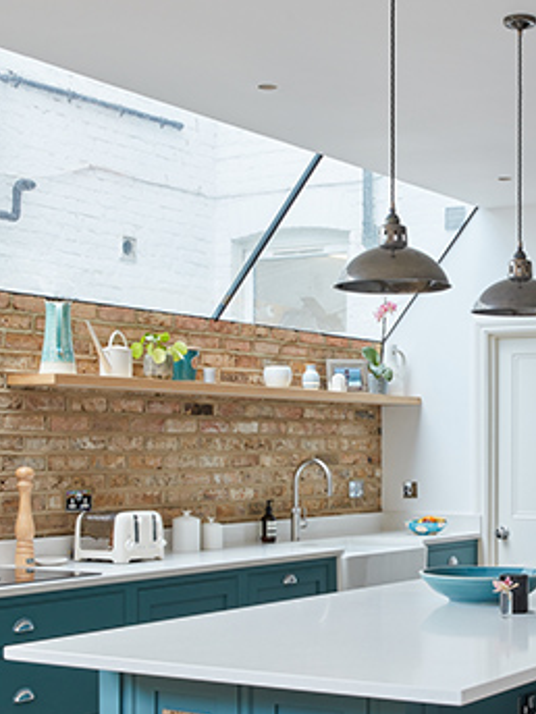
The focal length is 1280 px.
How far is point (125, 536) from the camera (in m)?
4.98
